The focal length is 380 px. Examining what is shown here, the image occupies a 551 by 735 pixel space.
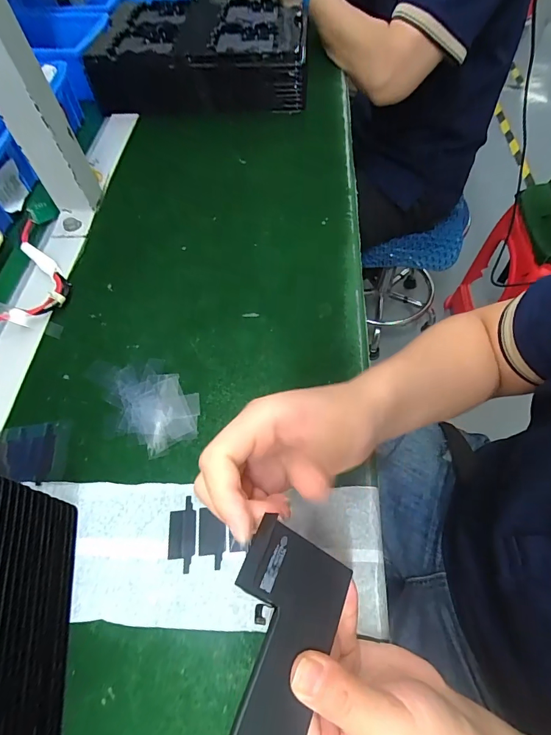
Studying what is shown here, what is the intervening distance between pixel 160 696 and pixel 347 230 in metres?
0.423

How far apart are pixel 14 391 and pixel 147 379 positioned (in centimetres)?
11.3

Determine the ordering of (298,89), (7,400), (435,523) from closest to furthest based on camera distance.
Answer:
1. (7,400)
2. (435,523)
3. (298,89)

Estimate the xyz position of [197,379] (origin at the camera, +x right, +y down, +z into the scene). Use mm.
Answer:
(-66, 11, 332)

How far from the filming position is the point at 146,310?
381 millimetres

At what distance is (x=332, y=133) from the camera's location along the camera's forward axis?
0.532 m

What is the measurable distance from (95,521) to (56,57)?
0.584 metres

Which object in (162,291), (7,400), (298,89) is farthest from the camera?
(298,89)

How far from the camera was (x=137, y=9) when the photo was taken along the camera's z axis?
1.959ft

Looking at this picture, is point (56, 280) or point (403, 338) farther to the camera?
point (403, 338)

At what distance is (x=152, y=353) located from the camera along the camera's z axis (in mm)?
351

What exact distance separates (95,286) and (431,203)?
2.368 feet

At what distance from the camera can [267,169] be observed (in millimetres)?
506

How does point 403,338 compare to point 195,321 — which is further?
point 403,338

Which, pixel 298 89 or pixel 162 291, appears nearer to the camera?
pixel 162 291

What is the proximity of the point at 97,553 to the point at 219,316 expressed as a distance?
0.217m

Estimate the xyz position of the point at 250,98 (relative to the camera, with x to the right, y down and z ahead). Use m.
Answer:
(-0.032, -0.357, 0.536)

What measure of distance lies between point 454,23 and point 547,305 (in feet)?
1.669

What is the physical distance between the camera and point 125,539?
265mm

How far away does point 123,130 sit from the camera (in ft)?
1.923

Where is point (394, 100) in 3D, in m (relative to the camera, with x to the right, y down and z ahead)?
(0.187, -0.415, 0.615)

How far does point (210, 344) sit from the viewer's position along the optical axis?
35.1 centimetres

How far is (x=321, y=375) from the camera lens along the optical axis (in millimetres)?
324
